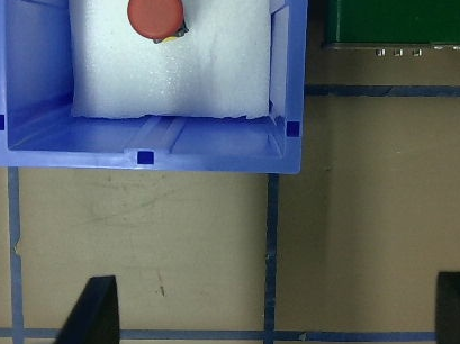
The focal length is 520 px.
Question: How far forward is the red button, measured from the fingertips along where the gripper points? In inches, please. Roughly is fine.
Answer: 8

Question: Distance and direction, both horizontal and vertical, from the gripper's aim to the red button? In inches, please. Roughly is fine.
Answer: 3 to the left / 4 up

